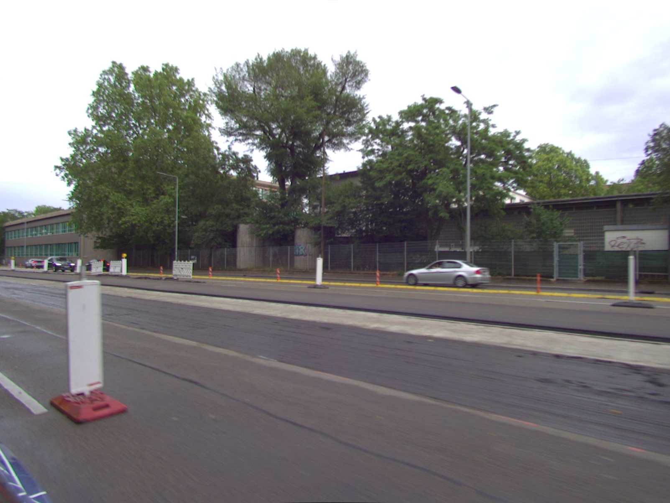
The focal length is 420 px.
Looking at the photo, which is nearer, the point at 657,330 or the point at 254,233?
the point at 657,330

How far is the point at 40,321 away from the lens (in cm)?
1080

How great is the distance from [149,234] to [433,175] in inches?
1568

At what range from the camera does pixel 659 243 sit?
21.1 metres

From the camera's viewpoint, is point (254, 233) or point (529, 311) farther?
point (254, 233)

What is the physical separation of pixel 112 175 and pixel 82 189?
4536 mm

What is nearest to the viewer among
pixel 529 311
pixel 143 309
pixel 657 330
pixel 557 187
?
pixel 657 330

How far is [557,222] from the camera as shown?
80.5 ft

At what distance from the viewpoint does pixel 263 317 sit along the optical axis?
35.9ft

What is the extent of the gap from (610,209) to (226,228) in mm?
35486

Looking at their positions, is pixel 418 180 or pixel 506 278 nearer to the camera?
pixel 506 278

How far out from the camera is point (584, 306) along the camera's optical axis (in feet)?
35.1

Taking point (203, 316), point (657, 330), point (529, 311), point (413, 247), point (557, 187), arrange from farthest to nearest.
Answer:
point (557, 187) > point (413, 247) > point (203, 316) > point (529, 311) > point (657, 330)

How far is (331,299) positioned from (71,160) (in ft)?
159

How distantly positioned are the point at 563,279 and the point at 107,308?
2265 cm

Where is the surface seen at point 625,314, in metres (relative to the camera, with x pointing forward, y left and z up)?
(8.77, -6.09, -1.28)

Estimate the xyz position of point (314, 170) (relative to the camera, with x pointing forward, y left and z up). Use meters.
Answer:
(40.53, 2.00, 7.63)

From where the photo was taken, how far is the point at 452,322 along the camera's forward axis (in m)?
9.17

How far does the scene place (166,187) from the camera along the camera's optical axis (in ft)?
180

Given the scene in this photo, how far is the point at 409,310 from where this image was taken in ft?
35.0

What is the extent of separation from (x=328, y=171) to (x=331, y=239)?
10010 mm

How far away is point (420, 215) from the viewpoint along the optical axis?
30.3 m

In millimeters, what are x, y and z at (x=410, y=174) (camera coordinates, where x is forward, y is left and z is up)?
(32707, -5934, 5895)
